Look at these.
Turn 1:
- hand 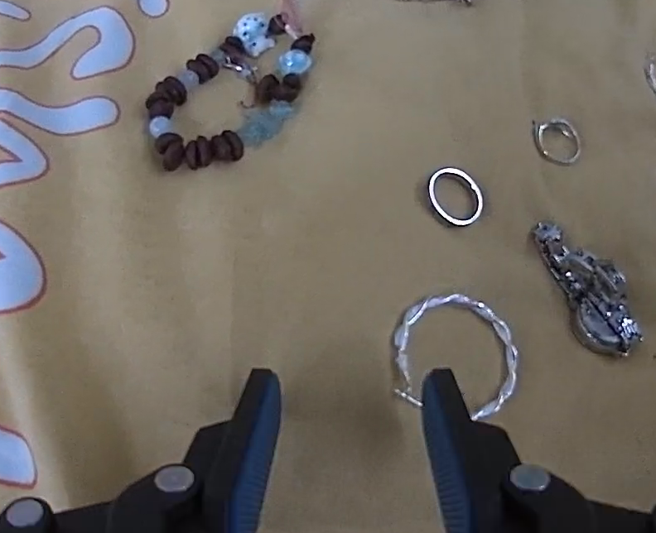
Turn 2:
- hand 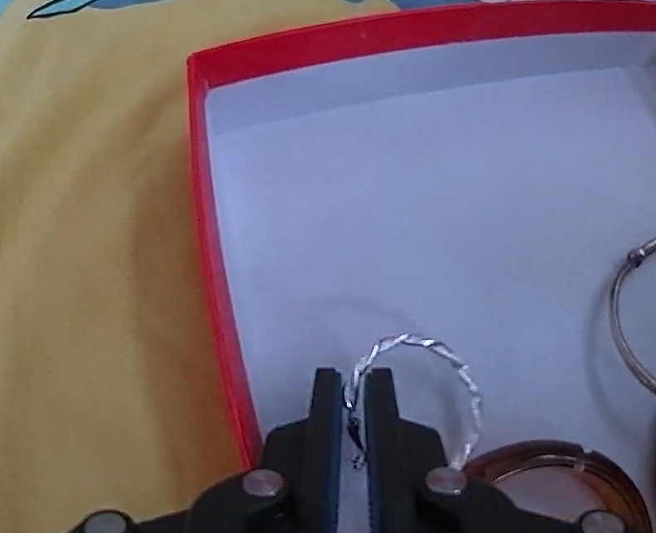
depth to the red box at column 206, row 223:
11.5 cm
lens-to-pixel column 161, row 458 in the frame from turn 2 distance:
12.4 cm
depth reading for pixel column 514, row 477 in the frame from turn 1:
7.7 cm
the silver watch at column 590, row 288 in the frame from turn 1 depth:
15.9 cm
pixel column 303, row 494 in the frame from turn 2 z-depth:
7.8 cm
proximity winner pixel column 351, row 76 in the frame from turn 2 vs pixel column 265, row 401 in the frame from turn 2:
pixel column 265, row 401 in the frame from turn 2
